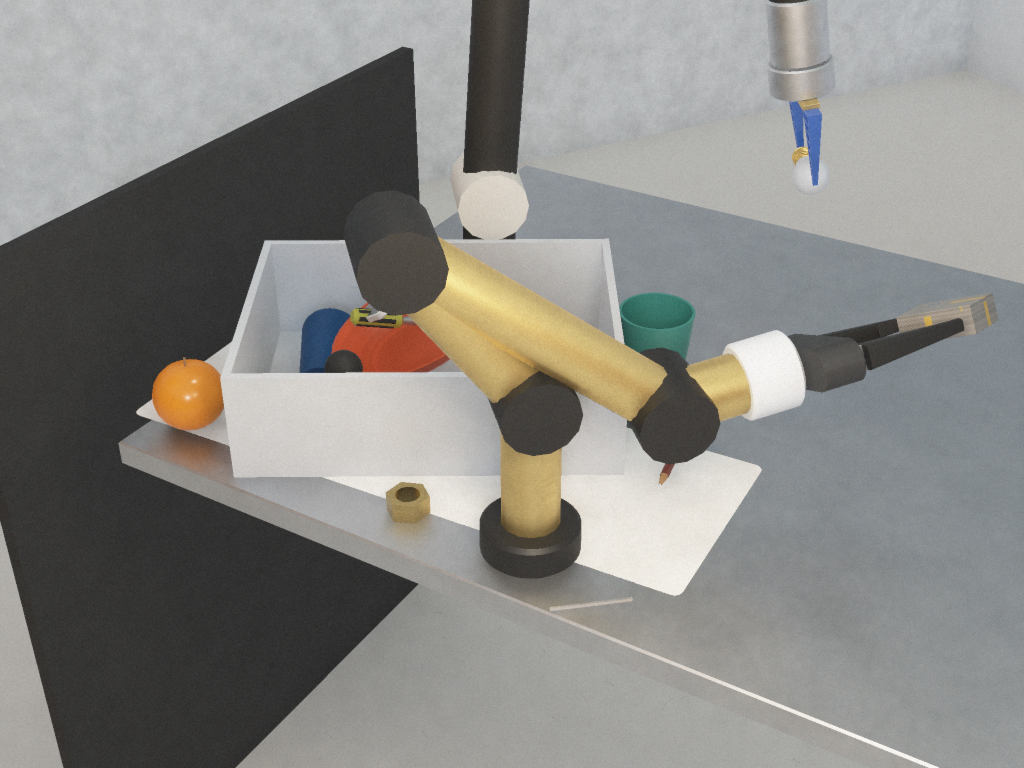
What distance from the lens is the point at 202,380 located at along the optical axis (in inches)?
56.91

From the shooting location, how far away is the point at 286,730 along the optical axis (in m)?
2.298

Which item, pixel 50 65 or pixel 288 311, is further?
pixel 50 65

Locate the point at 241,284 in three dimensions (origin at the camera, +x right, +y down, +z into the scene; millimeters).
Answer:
(-374, -137, 1899)

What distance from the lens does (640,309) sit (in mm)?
1506

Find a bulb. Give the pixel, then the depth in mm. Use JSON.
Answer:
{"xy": [805, 173], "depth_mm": 1682}

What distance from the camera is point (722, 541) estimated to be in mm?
1319

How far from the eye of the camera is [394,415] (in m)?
1.369

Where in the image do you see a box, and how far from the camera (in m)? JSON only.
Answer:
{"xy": [945, 311], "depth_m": 1.251}

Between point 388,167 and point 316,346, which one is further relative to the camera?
point 388,167

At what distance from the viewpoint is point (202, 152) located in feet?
5.786

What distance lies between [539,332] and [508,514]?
20.6 centimetres

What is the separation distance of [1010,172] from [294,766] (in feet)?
9.901

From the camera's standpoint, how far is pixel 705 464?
1.425 m

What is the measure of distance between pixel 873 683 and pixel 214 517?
1114mm

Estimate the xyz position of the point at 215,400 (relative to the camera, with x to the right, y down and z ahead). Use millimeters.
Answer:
(-313, 17, 1453)

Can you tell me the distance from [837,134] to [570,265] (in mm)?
3112

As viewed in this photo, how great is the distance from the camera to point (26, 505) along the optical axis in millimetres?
1660

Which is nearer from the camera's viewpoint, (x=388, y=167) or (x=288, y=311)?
(x=288, y=311)
